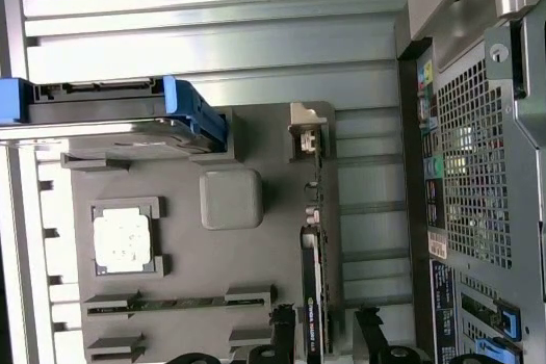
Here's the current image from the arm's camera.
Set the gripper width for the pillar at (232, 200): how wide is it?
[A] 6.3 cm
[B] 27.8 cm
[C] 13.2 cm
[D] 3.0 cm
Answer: D
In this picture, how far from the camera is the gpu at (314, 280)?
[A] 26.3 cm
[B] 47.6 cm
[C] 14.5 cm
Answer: A
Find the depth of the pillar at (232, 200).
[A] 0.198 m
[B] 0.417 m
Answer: A
